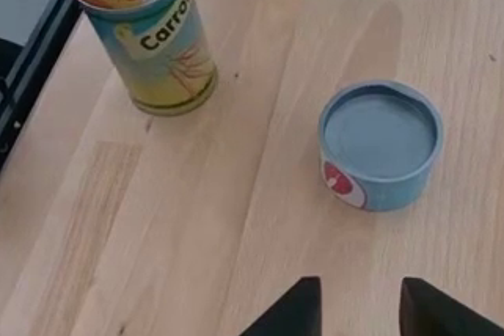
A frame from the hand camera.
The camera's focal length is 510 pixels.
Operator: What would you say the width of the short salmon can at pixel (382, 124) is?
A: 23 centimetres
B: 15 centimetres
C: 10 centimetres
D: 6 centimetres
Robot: D
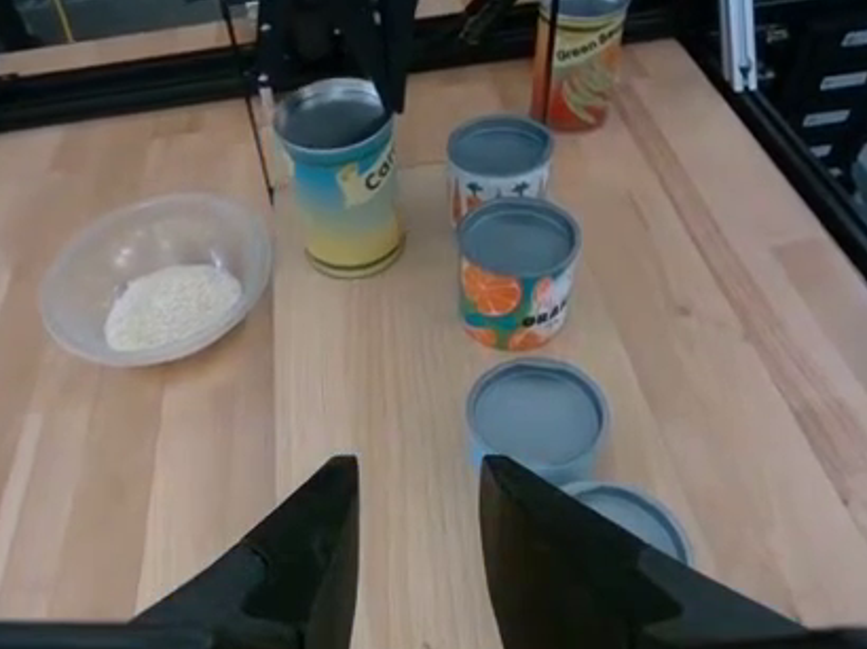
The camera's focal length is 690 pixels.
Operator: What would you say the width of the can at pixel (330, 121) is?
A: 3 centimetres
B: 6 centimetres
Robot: B
